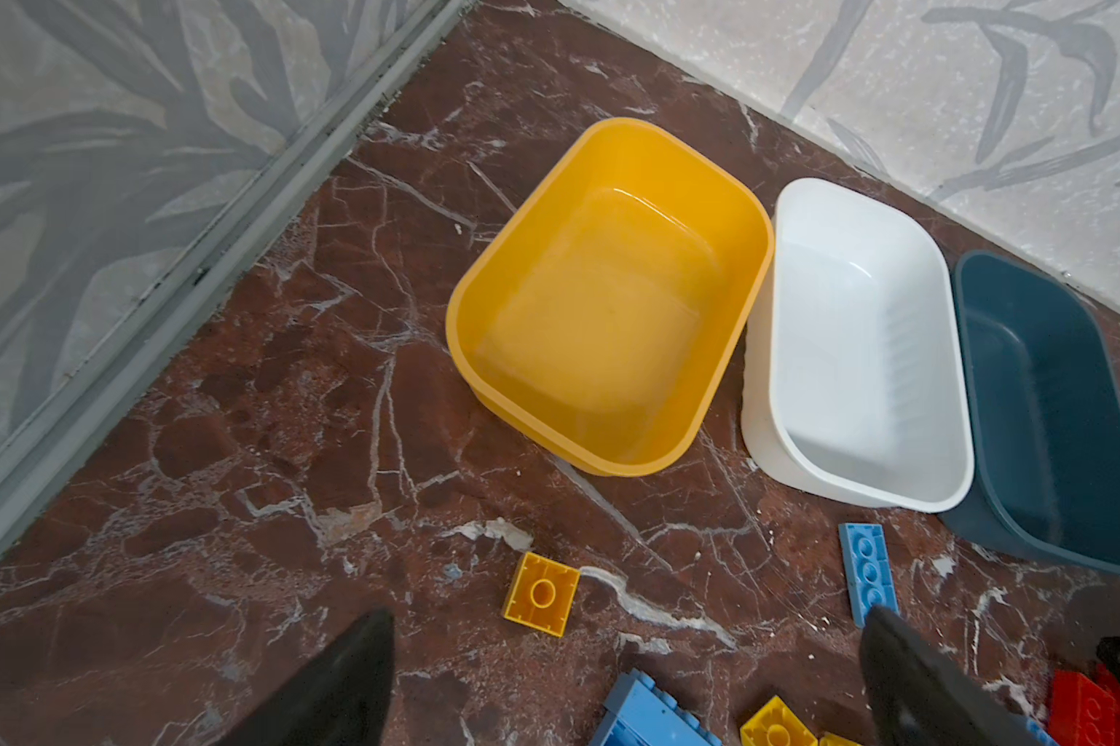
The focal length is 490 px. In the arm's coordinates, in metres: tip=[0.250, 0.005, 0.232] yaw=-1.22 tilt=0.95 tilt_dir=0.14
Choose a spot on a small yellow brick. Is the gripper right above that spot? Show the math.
Small yellow brick: pixel (542, 594)
Spot straight below the gripper: (520, 625)
Offset right in the picture ≈ 0.010 m
Offset up in the picture ≈ 0.013 m
Picture right, in the arm's axes = (cos(yaw), sin(yaw)) = (cos(-1.22), sin(-1.22)) = (0.344, -0.939)
Picture up, in the arm's axes = (-sin(yaw), cos(yaw)) = (0.939, 0.344)
Move = offset right × picture right + offset up × picture up = 0.010 × (0.344, -0.939) + 0.013 × (0.939, 0.344) = (0.016, -0.005) m
Goal = tip + move = (0.250, 0.005) + (0.016, -0.005) = (0.266, 0.000) m
Length of the move = √(0.016² + (-0.005)²) = 0.017 m
Lined up (within 0.02 m)? 0.017 < 0.02, so yes
